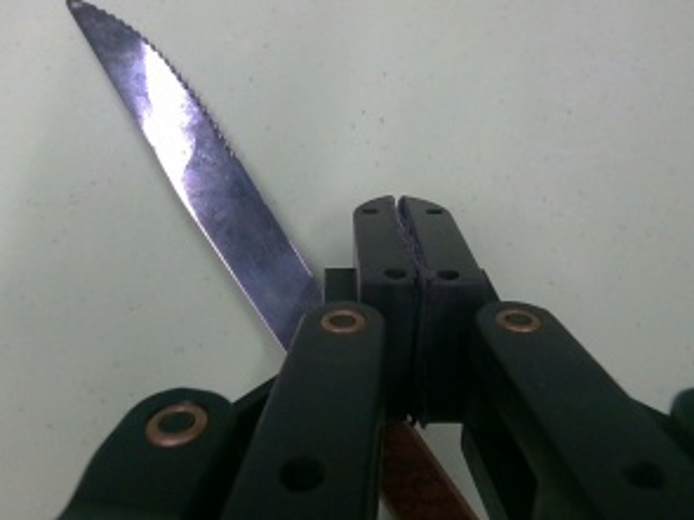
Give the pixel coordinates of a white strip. There isn't a white strip in this view.
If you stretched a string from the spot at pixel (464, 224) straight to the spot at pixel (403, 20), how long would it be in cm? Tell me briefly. Roughly 5 centimeters.
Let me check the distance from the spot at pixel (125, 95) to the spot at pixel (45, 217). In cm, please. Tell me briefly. That's roughly 3 centimeters.
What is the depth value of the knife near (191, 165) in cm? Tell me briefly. Close to 12 centimeters.
